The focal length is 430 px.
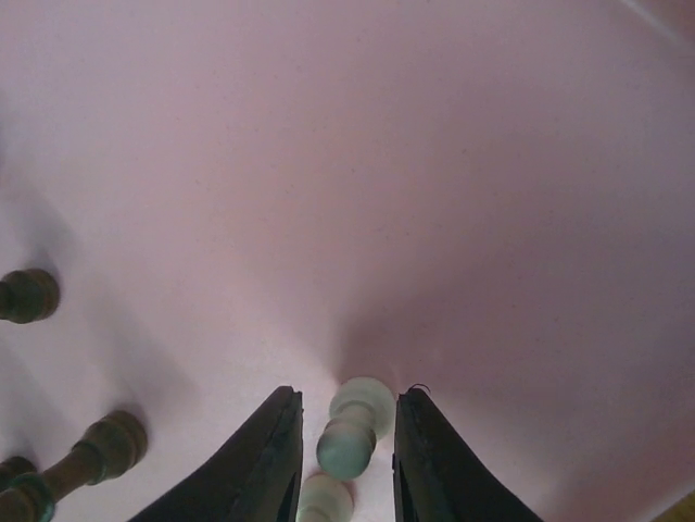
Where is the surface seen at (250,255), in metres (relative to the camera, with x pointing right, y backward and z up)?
(-0.026, -0.114, 0.001)

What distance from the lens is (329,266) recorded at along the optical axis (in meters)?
0.11

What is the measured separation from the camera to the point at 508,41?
95mm

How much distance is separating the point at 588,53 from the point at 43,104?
0.484ft

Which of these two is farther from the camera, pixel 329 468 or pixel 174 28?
pixel 174 28

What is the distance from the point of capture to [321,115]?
10.7 cm

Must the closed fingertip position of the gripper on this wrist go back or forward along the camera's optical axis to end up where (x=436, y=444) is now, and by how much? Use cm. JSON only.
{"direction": "back", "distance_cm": 2.9}

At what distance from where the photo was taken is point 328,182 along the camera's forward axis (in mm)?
108

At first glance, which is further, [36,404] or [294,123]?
[36,404]

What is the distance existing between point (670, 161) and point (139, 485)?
6.50 inches

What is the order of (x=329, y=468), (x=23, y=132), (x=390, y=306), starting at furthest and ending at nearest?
1. (x=23, y=132)
2. (x=390, y=306)
3. (x=329, y=468)

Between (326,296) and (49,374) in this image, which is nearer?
(326,296)

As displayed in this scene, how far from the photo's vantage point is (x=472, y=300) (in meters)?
0.10

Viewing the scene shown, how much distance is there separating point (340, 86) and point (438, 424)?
8.0 cm

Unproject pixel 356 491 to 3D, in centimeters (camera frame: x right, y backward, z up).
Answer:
(0.2, -11.2, -6.1)

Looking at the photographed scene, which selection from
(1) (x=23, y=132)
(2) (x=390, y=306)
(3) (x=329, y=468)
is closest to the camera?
(3) (x=329, y=468)

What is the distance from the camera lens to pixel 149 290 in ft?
0.40

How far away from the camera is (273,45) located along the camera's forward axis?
108 mm

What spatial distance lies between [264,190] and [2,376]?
110mm

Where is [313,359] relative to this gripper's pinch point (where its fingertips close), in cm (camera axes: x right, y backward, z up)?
(-1.0, -1.7, 0.8)

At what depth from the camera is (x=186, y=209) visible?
0.12 meters

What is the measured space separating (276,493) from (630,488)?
0.08 m

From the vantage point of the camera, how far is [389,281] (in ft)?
0.35

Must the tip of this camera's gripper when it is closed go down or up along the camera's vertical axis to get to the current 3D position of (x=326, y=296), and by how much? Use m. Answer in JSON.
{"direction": "up", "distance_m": 0.025}

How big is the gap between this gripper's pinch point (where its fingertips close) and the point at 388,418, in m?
0.02

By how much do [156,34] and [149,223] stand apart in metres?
0.05

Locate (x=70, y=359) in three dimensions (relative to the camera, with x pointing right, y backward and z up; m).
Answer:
(-0.087, -0.131, -0.031)
